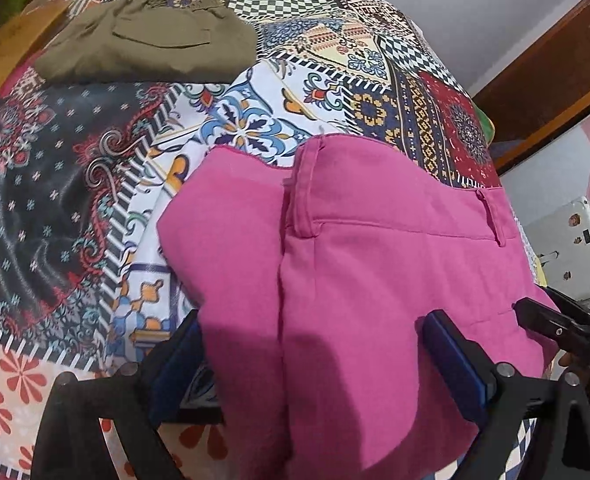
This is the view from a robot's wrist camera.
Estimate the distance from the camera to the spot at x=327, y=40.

9.5 inches.

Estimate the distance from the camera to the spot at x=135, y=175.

6.3 inches.

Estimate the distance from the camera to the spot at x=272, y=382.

3.4 inches.

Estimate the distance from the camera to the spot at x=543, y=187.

33.9 inches.

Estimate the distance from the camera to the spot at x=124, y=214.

5.7 inches.

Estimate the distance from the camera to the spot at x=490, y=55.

52.0 inches.

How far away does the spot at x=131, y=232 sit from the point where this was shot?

5.7 inches.

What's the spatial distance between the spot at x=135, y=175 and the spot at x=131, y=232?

1.7 inches.

